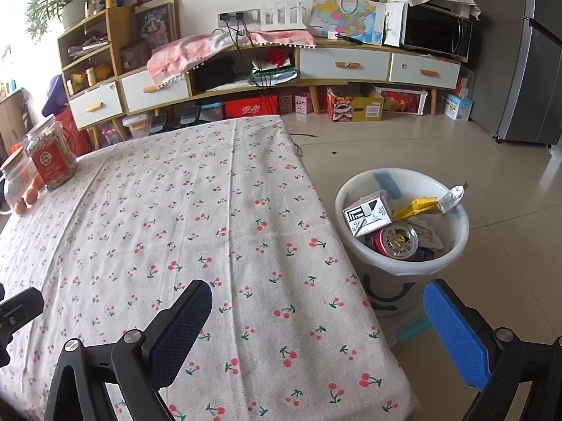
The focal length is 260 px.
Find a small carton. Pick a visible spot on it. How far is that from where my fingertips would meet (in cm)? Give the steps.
Where the fingertips would meet: at (320, 279), depth ≈ 12.9 cm
Small carton: at (367, 214), depth ≈ 28.3 cm
Ahead = object depth - fingertip depth = 28.3 - 12.9 = 15.4 cm
Right of the fingertips ≈ 5.3 cm
Down from the fingertips ≈ -3.1 cm
Straight-line distance = √(ahead² + right² + down²) = √(15.4² + 5.3² + (-3.1)²) = 16.6 cm
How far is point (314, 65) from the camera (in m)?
1.097
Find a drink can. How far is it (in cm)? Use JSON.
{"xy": [398, 241], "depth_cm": 28.1}
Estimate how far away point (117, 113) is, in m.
0.961
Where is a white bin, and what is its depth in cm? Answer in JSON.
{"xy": [458, 245], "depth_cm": 27.9}
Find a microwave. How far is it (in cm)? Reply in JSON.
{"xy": [437, 31], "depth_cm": 100.3}
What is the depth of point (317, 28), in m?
1.143
